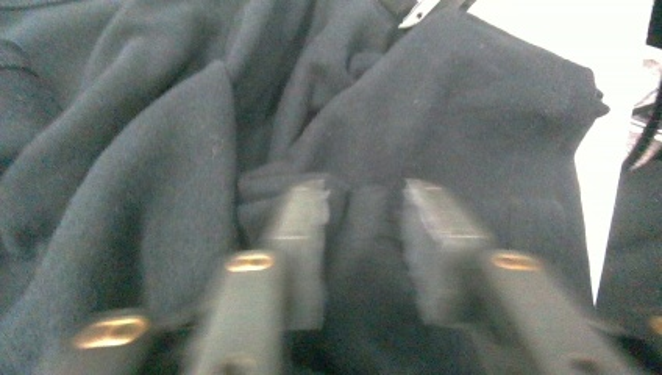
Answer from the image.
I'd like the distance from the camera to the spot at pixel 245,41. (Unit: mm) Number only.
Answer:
158
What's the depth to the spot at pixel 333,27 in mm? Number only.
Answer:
176
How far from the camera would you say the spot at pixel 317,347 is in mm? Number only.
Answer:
96
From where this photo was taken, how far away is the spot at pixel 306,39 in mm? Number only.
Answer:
174
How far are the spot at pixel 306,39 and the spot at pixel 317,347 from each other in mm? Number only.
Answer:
145
